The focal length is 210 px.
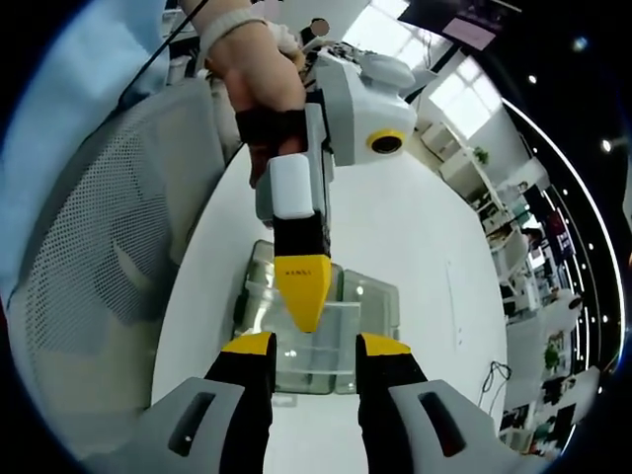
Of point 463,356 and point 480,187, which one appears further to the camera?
point 480,187

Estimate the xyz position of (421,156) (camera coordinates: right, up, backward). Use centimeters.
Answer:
(184.5, 150.8, -315.4)

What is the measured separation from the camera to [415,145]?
3.319 metres

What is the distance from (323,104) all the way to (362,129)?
1.20 inches

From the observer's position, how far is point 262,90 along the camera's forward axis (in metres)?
0.102

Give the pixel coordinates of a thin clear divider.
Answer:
(336,336)

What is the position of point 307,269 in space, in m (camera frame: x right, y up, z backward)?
(-0.005, -0.014, -0.105)

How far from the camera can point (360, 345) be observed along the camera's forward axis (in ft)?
0.311

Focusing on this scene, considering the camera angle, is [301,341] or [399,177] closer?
[301,341]

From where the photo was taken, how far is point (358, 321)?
26.4 centimetres

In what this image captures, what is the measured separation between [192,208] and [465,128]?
553.2cm

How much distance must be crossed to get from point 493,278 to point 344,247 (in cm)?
85.8

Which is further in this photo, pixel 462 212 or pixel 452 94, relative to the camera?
pixel 452 94

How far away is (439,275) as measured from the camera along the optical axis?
0.455 metres

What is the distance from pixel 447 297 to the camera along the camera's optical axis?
0.433 metres

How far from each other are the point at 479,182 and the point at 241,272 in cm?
416.9

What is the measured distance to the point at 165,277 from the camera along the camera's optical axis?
20.3cm

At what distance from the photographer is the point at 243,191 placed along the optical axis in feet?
0.994
